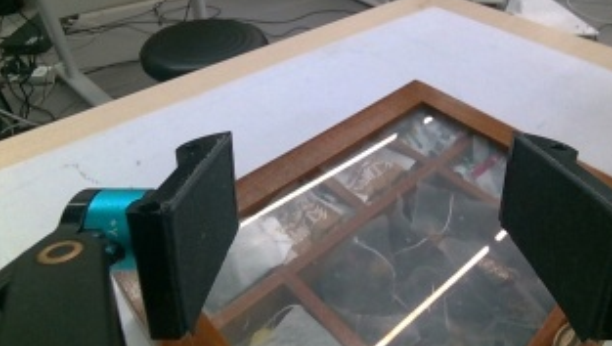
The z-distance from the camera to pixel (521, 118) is 41.1 centimeters.
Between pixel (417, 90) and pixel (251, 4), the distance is 225.0 centimeters.
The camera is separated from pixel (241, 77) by 49.1 centimeters.
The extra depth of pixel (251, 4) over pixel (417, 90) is 203.4 centimeters.
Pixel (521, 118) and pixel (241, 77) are 30.6 centimeters apart.
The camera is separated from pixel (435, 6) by 63.1 centimeters.
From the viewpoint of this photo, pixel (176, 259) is 7.7 centimeters away.
